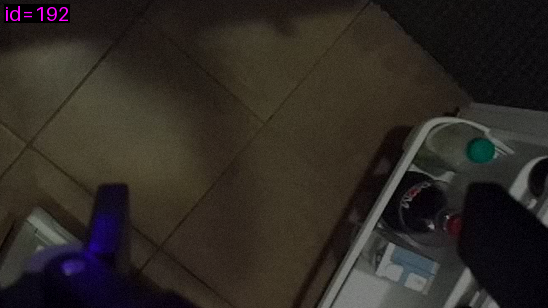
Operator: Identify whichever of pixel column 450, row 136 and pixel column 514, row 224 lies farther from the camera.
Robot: The farther one is pixel column 450, row 136.
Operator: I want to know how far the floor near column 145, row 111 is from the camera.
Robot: The depth is 125 centimeters.
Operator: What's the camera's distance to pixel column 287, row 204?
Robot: The depth is 137 centimeters.
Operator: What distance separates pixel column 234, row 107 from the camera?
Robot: About 131 centimeters.
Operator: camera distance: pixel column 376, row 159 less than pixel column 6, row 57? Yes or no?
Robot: no
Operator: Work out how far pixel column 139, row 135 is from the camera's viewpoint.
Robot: About 126 centimeters from the camera.
